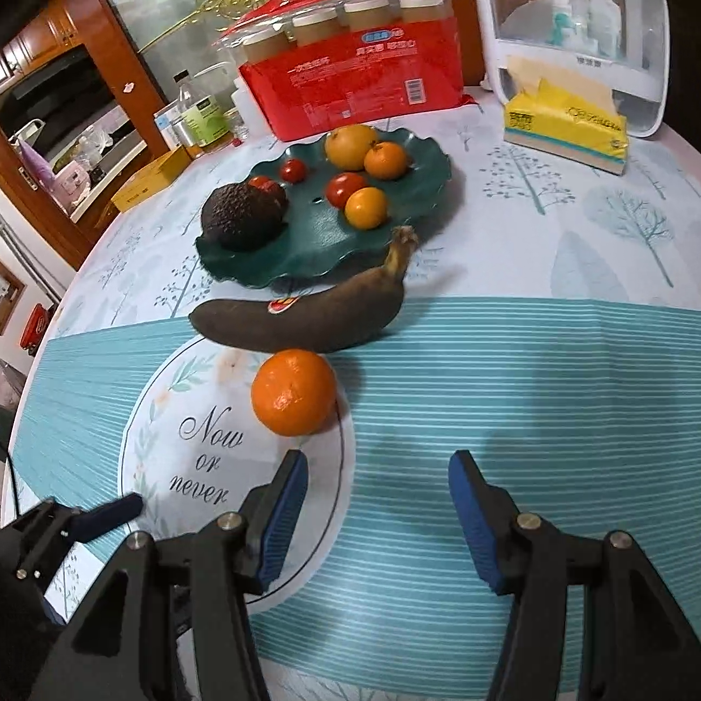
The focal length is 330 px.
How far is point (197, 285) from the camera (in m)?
0.268
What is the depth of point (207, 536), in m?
0.067
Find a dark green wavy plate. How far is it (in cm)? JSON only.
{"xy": [420, 178], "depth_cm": 24.2}
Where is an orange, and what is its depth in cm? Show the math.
Position in the image: (294, 392)
Endpoints: (289, 349), (298, 436)
Size in the image = sqrt((298 - 289)^2 + (436 - 349)^2) = 87 px
Physical size ≈ 4.3 cm
Distance = focal length * physical size / size in the image = 330 * 4.3 / 87 = 16.3 cm
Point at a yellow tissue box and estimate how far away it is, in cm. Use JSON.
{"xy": [565, 130], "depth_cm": 22.0}
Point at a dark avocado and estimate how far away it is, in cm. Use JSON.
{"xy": [242, 216], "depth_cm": 22.6}
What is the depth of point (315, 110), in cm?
33.8
